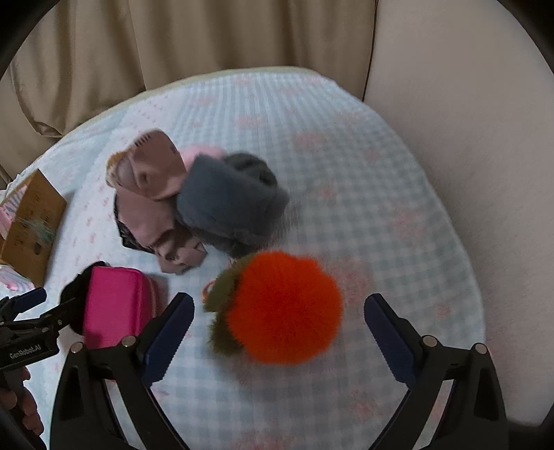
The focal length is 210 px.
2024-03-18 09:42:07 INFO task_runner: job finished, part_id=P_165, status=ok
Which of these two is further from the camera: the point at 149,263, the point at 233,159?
The point at 149,263
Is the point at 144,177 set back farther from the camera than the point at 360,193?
Nope
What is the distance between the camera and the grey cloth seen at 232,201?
135 millimetres
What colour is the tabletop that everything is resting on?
Pale blue-white
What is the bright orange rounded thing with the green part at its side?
A plush toy
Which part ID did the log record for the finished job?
The log recorded part ID P_165.
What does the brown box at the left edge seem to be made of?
Cardboard
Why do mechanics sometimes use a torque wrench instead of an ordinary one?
A torque wrench lets them tighten a bolt to a set torque so it is neither too loose nor too tight.
